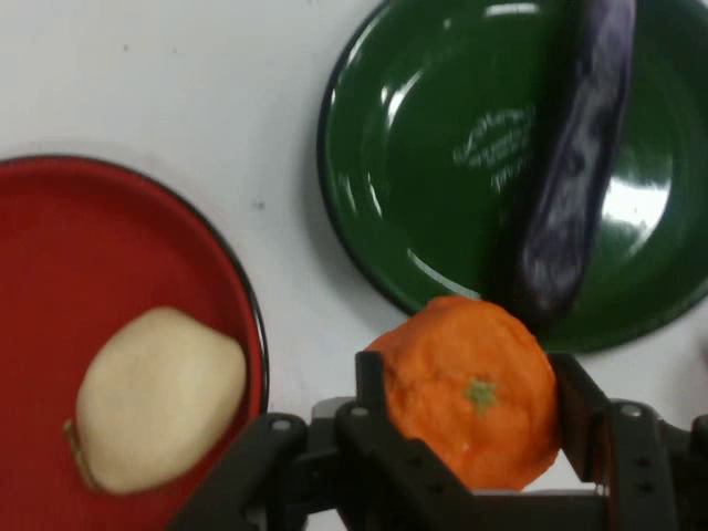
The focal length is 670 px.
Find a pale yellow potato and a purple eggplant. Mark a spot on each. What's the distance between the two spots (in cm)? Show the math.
Pale yellow potato: pixel (155, 398), depth ≈ 29.4 cm
Purple eggplant: pixel (571, 166), depth ≈ 32.2 cm
Difference in the image plane ≈ 21.8 cm
Depth difference = 32.2 - 29.4 = 2.8 cm
Straight-line distance = sqrt(difference in the image plane^2 + depth difference^2) = sqrt(21.8^2 + 2.8^2) = 22.0 cm
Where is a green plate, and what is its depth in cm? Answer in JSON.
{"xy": [443, 166], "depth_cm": 36.4}
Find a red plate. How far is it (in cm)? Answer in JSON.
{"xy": [68, 277], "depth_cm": 37.1}
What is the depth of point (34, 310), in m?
0.369
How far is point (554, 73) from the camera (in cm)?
36.8
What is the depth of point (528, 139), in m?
0.363
